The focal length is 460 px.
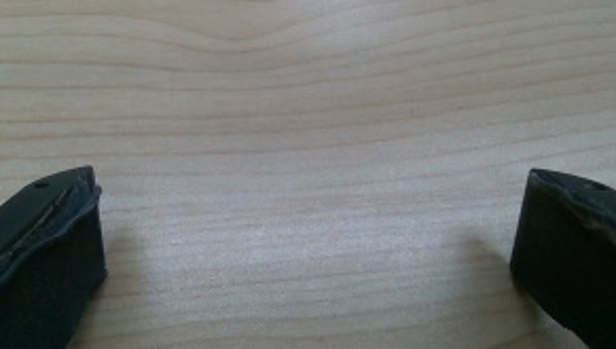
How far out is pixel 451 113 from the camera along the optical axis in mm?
121

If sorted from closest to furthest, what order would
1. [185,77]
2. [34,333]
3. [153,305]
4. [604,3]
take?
1. [34,333]
2. [153,305]
3. [185,77]
4. [604,3]

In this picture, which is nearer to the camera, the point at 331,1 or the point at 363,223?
the point at 363,223

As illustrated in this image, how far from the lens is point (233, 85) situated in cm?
11.9

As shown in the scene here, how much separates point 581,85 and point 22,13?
0.155 meters

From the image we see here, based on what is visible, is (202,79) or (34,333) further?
(202,79)

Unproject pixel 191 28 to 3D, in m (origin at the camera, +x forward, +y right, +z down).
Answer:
(0.126, -0.033, -0.041)

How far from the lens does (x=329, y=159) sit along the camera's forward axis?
0.365 ft

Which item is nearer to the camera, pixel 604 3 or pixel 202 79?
pixel 202 79

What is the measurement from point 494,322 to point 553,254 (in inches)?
0.91

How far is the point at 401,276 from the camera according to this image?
0.329ft

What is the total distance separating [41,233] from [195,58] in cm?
7.1

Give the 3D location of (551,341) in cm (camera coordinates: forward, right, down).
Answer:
(9.7, 4.9, 3.4)

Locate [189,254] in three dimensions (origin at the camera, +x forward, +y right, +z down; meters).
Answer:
(0.097, -0.026, 0.018)

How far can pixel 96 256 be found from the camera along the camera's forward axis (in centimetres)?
8.3

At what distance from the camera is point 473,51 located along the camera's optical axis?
0.429 feet

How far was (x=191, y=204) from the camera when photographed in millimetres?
103

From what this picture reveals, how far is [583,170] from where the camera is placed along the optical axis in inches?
4.59

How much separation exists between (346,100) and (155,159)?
0.165ft

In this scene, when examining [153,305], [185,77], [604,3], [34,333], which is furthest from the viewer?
[604,3]

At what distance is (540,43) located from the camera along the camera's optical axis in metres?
0.134

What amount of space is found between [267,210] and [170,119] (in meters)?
0.035

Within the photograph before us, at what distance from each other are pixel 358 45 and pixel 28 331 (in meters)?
0.104
